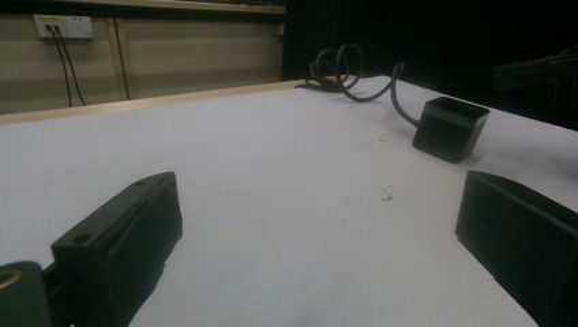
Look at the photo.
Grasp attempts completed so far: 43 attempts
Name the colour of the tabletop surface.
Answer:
The tabletop surface is white.
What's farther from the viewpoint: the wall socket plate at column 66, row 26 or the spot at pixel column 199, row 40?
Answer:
I think the spot at pixel column 199, row 40.
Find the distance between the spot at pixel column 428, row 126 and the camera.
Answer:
Its depth is about 343 mm.
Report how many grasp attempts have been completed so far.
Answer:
So far, 43 grasp attempts have been completed.
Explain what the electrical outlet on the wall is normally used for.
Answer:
It is normally used to supply mains power to devices plugged into it.
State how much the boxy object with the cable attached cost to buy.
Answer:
I can't tell what it cost from the photo.
